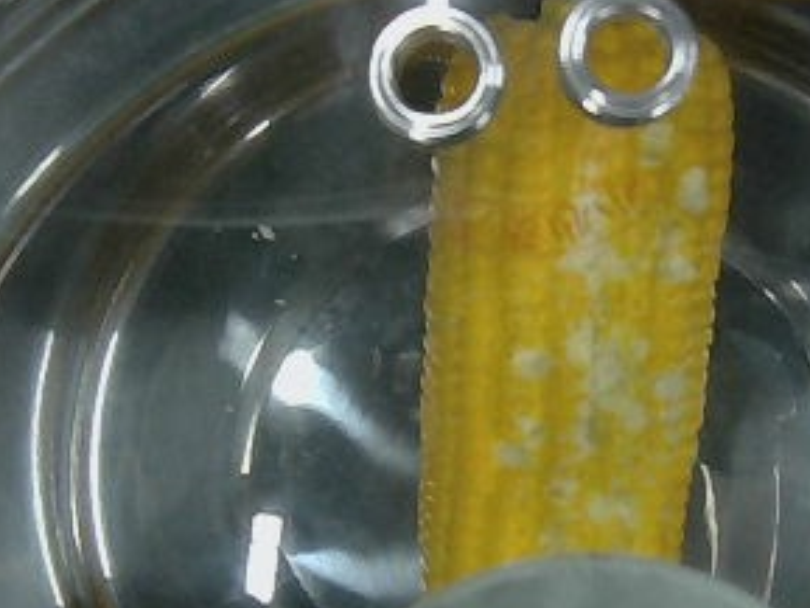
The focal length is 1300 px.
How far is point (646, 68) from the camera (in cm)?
20.1
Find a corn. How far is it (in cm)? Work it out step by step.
Location: (573, 264)
Opposite edges: (427, 288), (712, 307)
Apparent size = sqrt((712 - 427)^2 + (307 - 288)^2) = 286 px
Actual size ≈ 5.0 cm
Distance = focal length * actual size / apparent size = 1300 * 5.0 / 286 = 22.7 cm
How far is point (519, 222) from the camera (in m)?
0.213
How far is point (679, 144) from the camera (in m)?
0.211
